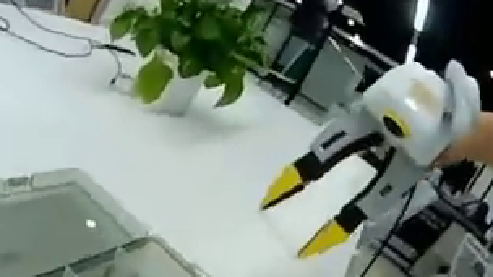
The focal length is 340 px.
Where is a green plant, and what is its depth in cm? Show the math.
Location: (214, 39)
Opposite edges: (138, 96), (229, 5)
Span in the image = √((229 - 138)² + (96 - 5)²) = 129 px
True span ≈ 26.7 cm
Distance from the camera = focal length × true span / span in the image = 340 × 26.7 / 129 = 70.4 cm
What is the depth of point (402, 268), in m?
2.849
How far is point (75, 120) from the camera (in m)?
0.503
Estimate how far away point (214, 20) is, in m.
0.659
